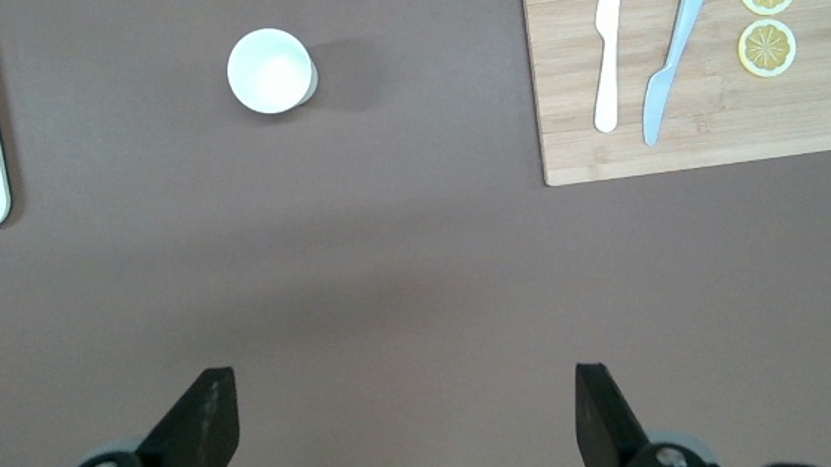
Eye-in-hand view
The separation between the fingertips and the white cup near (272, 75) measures 450 mm.
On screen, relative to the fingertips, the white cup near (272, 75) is higher.
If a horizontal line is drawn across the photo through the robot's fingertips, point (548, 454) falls below it.
